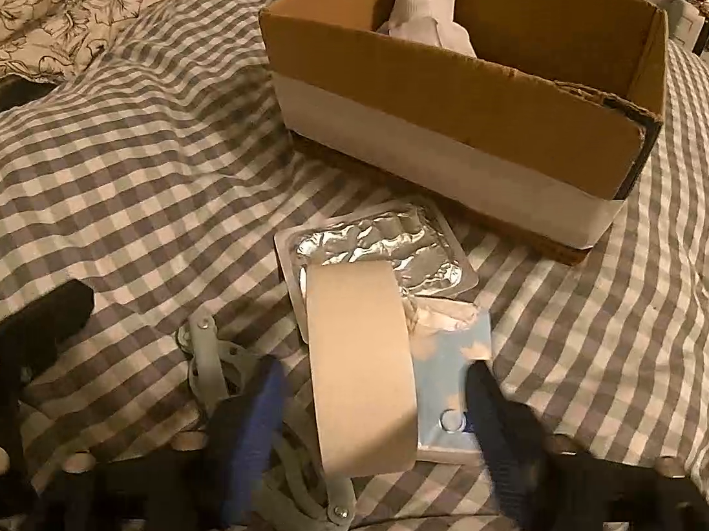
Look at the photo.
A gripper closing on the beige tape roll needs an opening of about 3 centimeters.
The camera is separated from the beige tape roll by 11 centimeters.
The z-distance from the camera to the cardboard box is 15 centimeters.
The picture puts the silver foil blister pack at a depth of 22 centimeters.
